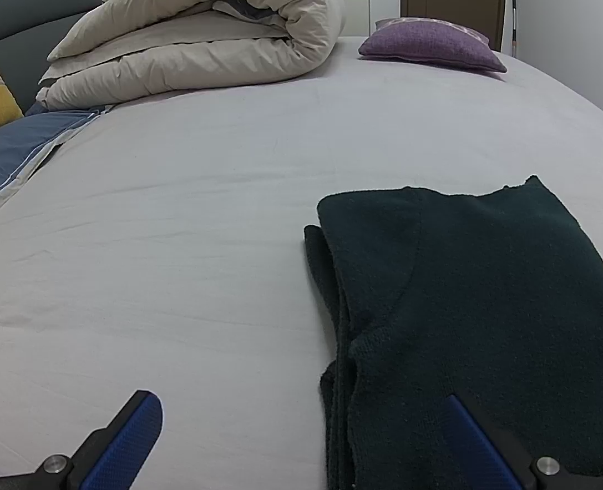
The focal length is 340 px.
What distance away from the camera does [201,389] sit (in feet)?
0.66

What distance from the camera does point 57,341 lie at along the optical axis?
230mm

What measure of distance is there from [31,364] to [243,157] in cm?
34.7

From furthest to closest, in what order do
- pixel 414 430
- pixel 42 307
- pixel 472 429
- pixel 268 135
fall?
pixel 268 135, pixel 42 307, pixel 414 430, pixel 472 429

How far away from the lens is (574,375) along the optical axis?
16.0 centimetres

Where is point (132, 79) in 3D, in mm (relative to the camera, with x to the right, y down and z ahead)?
(-428, -442, 726)

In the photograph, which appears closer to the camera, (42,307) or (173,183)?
(42,307)

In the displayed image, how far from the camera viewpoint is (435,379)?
0.18 m

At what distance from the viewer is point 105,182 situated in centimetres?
44.2

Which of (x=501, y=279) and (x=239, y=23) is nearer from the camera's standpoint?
(x=501, y=279)

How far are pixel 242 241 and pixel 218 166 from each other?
6.49 inches

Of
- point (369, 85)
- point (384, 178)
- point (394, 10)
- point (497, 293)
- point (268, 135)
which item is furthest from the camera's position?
point (394, 10)

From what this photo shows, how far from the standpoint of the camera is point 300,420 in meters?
0.18

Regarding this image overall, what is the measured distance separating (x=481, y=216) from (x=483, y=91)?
57.7cm

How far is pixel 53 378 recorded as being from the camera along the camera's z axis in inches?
7.99

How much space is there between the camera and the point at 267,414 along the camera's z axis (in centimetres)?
18.5

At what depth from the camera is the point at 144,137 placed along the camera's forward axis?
0.56 metres

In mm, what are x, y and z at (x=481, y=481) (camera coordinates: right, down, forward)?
(52, 65, 69)

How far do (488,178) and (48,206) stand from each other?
630mm

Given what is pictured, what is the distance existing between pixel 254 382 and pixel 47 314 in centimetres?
22.2

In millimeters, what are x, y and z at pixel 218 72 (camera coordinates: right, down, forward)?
(-189, -407, 705)

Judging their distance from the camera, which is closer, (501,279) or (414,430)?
(414,430)

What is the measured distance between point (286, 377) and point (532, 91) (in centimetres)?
96.2
